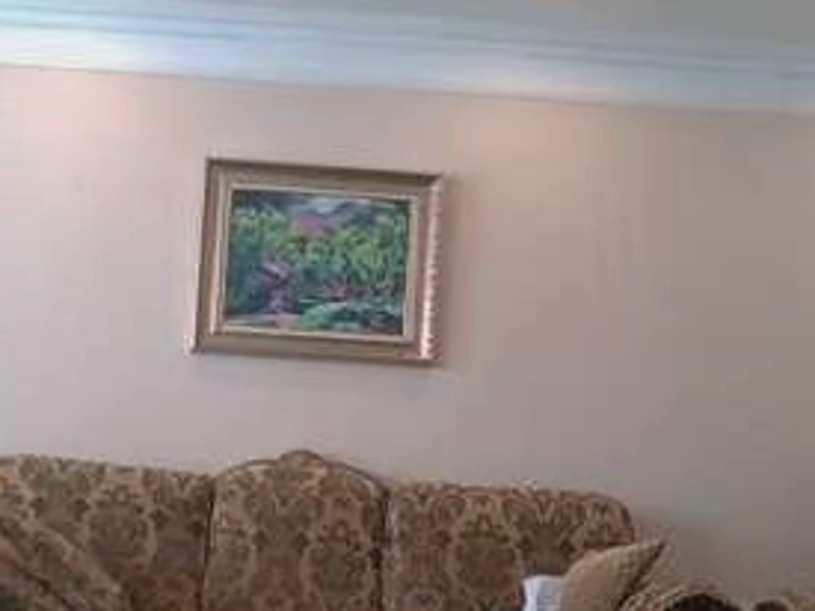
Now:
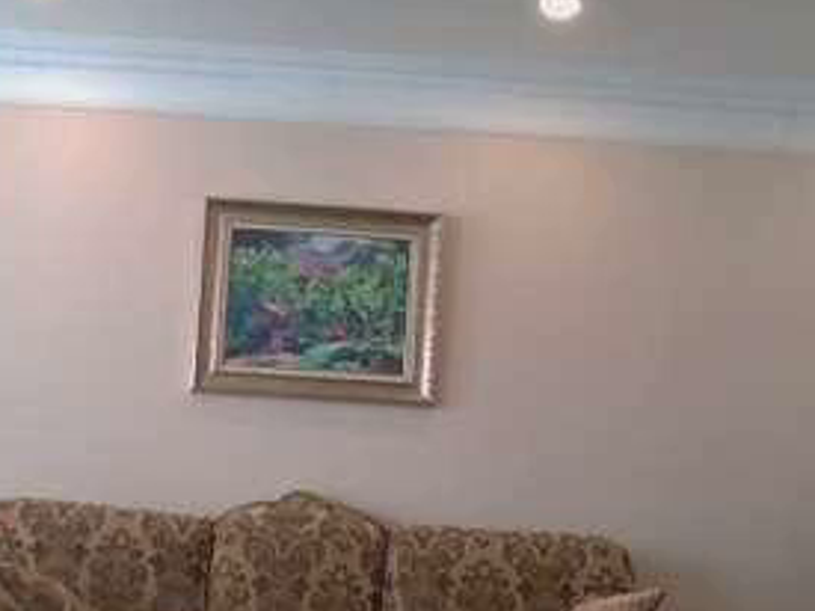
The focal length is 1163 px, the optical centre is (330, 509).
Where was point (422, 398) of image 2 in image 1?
[421, 358]
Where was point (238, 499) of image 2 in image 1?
[239, 457]
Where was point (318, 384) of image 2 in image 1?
[318, 343]
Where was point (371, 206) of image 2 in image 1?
[371, 166]
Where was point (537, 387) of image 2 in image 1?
[537, 347]
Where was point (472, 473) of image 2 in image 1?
[472, 432]
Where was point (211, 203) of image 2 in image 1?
[212, 163]
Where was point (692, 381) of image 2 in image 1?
[691, 341]
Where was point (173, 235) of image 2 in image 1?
[173, 196]
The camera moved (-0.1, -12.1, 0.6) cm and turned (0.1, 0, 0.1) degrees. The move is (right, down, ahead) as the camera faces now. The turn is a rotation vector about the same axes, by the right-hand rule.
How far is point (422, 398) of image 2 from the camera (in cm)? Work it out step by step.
In image 1: (421, 358)
Lens distortion: small
Without the rotation = (421, 358) rotated by (-0.1, 0, -0.1) degrees = (421, 360)
Disparity in y = 360 − 398 = -38 px
Pixels from centre = 360 − 509 = -149 px
Depth = (focal length × move down − pixels from centre × move ahead) ÷ disparity = (1163 × (-12.1) − (-149) × 0.6) ÷ (-38) = (-14072.3 − (-89.4)) ÷ (-38) = -13982.9 ÷ (-38) = 368.0 cm
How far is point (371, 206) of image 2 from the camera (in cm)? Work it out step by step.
In image 1: (371, 166)
Lens distortion: small
Without the rotation = (371, 166) rotated by (-0.1, 0, -0.1) degrees = (370, 168)
Disparity in y = 168 − 206 = -38 px
Pixels from centre = 168 − 509 = -341 px
Depth = (focal length × move down − pixels from centre × move ahead) ÷ disparity = (1163 × (-12.1) − (-341) × 0.6) ÷ (-38) = (-14072.3 − (-204.6)) ÷ (-38) = -13867.7 ÷ (-38) = 364.9 cm
